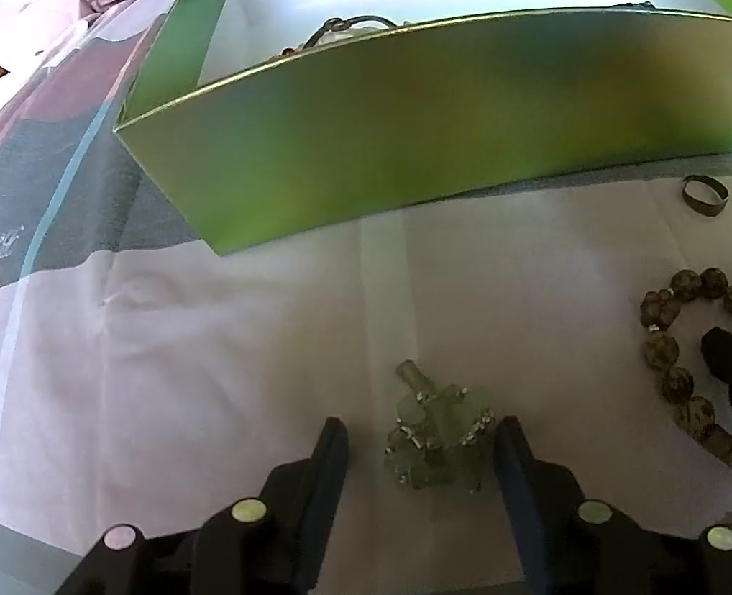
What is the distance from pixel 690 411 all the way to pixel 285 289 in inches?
5.45

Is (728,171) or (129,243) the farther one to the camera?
(129,243)

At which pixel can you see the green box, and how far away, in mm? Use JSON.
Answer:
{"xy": [490, 111], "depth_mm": 123}

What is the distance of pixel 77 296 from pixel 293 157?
0.132m

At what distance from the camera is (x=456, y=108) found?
0.395ft

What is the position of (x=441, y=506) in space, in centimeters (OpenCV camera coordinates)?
(2.0, 5.8, 11.1)

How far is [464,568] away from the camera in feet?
0.333

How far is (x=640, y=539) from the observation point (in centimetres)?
5.9

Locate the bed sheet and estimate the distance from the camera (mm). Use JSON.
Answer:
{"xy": [201, 364], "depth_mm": 147}

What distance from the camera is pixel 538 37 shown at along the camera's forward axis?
9.8 centimetres

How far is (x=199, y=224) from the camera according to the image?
0.489 ft

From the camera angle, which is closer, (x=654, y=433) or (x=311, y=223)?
(x=654, y=433)

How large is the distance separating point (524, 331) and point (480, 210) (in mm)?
48

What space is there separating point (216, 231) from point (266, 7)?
0.197 metres

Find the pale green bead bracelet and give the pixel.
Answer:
[438, 434]

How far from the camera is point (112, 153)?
227 mm

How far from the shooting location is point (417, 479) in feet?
0.371

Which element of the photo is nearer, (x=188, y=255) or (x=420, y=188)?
(x=420, y=188)

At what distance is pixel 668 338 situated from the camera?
0.113 meters

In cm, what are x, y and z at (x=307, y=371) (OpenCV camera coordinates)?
(-1.9, 2.3, 13.8)

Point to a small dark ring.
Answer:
(702, 195)
